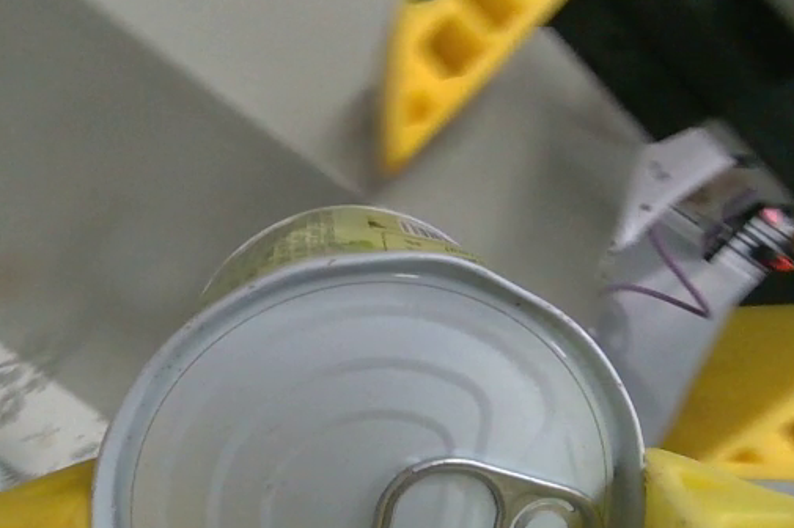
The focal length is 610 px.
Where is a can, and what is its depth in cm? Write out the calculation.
Position in the image: (381, 445)
Edge pixels: (112, 424), (637, 424)
Span in pixels = 637 - 112 = 525 px
Physical span ≈ 6.8 cm
Distance = focal length × physical span / span in pixels = 610 × 6.8 / 525 = 7.9 cm
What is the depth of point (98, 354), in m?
0.340
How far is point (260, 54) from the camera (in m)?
0.169
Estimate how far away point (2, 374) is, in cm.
42.1
